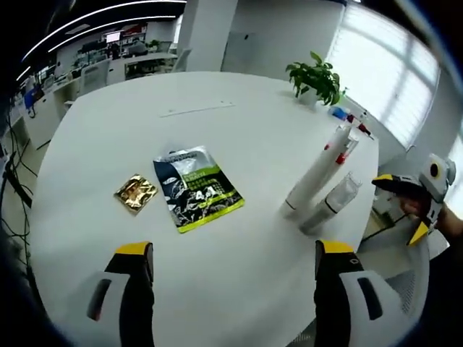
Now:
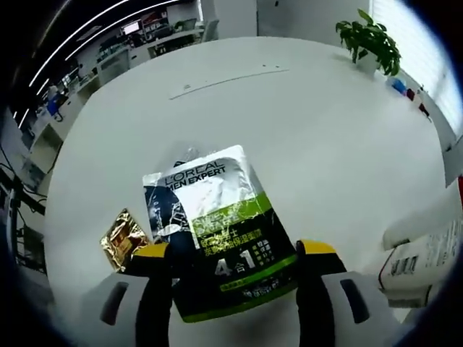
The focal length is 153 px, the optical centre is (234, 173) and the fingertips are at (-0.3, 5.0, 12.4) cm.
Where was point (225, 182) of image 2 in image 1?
[197, 160]
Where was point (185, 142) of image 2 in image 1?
[172, 143]
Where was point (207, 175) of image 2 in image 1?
[188, 157]
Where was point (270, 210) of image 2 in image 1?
[220, 171]
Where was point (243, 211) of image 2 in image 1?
[207, 171]
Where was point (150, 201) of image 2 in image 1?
[157, 168]
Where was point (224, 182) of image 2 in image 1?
[196, 160]
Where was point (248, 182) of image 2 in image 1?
[208, 161]
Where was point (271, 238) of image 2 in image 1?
[221, 182]
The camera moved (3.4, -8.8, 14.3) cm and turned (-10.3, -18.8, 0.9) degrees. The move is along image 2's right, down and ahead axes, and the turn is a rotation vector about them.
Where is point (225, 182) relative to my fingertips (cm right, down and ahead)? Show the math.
Match in image 1: (197, 160)
Lens distortion: small
With the camera's turn undone = (197, 160) rotated by (10.3, 18.8, -0.9) degrees = (247, 132)
Disparity in y = 132 − 182 = -50 px
Pixels from centre = 132 − 173 = -41 px
Depth = (focal length × move down − pixels from centre × move ahead) / disparity = (153 × (-8.8) − (-41) × 14.3) / (-50) = (-1346.4 − (-586.3)) / (-50) = -760.1 / (-50) = 15.2 cm
Right of the camera = (x − centre x) × depth / focal length = (225 − 234) × 15.2 / 153 = -0.9 cm
Down from the camera = (y − centre y) × depth / focal length = (182 − 173) × 15.2 / 153 = 0.9 cm
From the fingertips = (right, down, depth) − fingertips = (-0.9, 0.9, 15.2) − (-0.3, 5.0, 12.4) = (-0.6, -4.1, 2.8) cm
Between the fingers? no
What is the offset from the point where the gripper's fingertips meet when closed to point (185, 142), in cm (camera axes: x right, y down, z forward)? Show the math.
Match in image 1: (172, 143)
Lens distortion: too large to triangulate
Depth ≈ 18.9 cm
Right of the camera ≈ -6.4 cm
Down from the camera ≈ -4.1 cm
From the fingertips = (right, down, depth) − fingertips = (-6.4, -4.1, 18.9) − (-0.3, 5.0, 12.4) = (-6.1, -9.1, 6.5) cm
Between the fingers? no
